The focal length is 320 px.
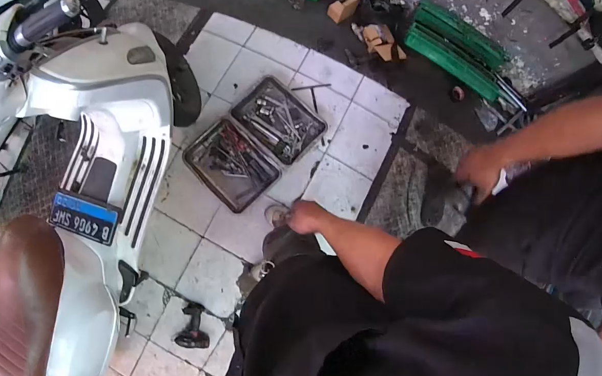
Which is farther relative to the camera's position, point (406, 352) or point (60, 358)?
point (60, 358)

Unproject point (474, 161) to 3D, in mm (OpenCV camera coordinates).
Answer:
(350, -56, 560)

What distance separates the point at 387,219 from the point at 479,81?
84.2cm

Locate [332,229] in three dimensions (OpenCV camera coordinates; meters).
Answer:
(0.055, 0.071, 0.540)

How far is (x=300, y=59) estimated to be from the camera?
1445mm

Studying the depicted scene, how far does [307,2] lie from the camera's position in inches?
57.15

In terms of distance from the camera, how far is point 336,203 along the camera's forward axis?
54.73 inches

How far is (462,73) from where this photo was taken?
131.6 centimetres

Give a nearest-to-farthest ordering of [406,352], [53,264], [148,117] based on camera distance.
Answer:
[406,352] → [53,264] → [148,117]

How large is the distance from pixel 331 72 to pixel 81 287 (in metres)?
1.390

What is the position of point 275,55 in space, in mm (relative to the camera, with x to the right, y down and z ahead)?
(-107, -643, 1433)

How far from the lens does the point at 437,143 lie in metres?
1.495

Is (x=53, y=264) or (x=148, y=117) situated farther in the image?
(x=148, y=117)

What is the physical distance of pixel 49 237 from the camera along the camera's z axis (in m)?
0.580

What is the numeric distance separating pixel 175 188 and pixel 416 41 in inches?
53.39

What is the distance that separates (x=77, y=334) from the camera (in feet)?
2.295

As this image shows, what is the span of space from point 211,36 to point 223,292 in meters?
1.246

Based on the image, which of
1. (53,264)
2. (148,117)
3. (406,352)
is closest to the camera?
(406,352)

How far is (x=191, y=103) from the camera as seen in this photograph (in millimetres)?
1210

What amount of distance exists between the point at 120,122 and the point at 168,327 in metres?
0.950

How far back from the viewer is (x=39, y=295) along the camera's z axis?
533 millimetres

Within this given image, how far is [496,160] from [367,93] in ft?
3.429
